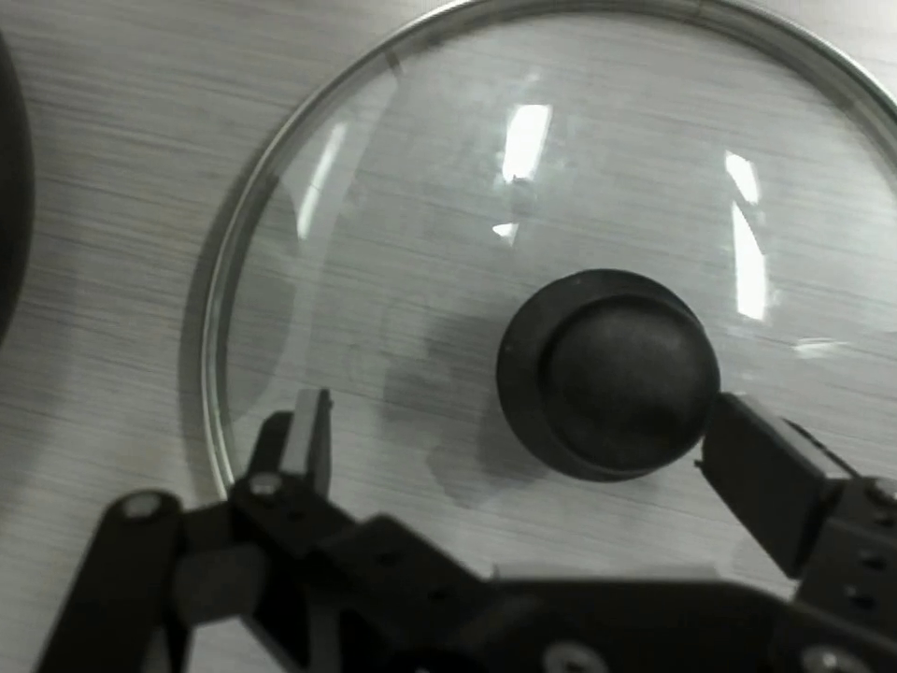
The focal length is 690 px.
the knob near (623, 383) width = 5.7 centimetres.
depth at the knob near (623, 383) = 17.8 centimetres.
